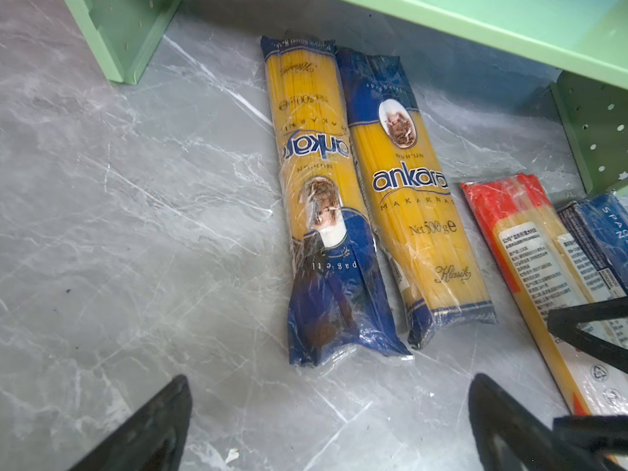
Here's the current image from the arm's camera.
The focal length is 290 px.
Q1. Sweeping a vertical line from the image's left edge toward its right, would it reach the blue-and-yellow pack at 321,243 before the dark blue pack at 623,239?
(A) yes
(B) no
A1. (A)

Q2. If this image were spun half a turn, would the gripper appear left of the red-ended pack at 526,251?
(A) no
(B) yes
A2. (A)

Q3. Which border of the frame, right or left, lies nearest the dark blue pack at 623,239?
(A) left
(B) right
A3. (B)

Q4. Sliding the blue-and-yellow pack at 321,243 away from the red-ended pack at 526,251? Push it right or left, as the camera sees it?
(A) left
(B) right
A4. (A)

